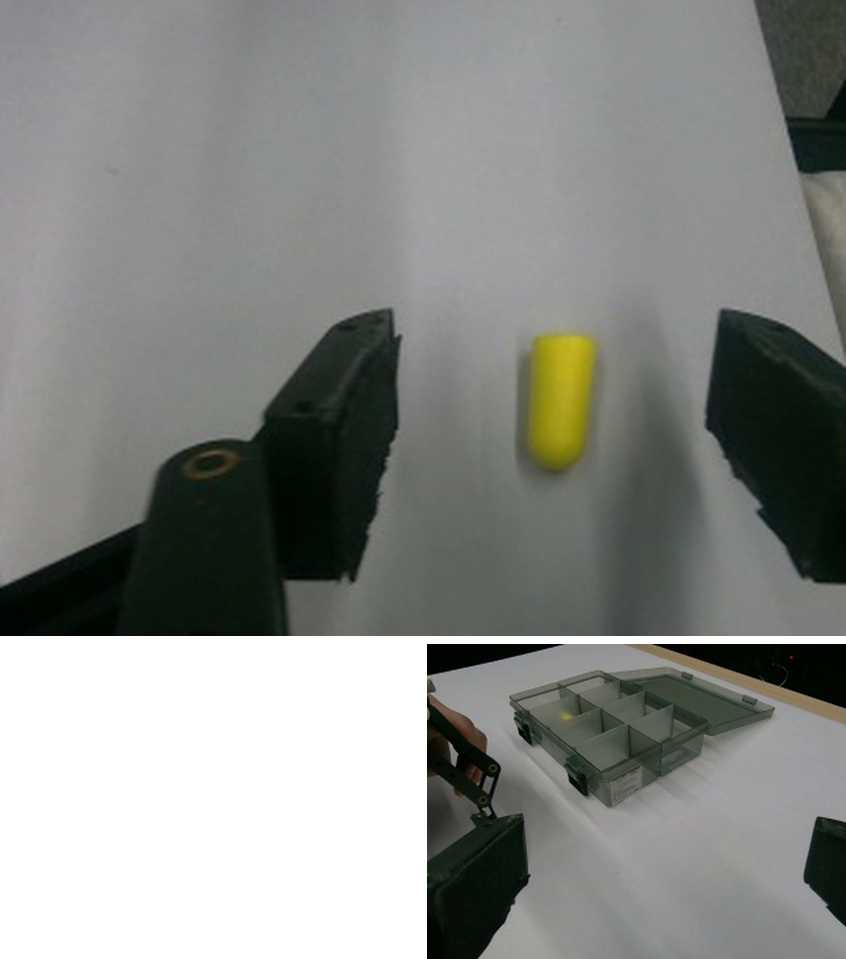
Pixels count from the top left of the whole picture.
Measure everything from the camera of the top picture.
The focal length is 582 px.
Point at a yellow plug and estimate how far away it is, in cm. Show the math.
Pixel: (558, 397)
Edge pixels: (558, 471), (564, 336)
Apparent size = sqrt((564 - 558)**2 + (471 - 336)**2) = 135 px
True size ~ 2.6 cm
Depth = focal length * true size / apparent size = 582 * 2.6 / 135 = 11.2 cm
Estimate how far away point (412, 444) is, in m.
0.12
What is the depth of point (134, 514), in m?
0.11
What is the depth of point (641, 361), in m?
0.12
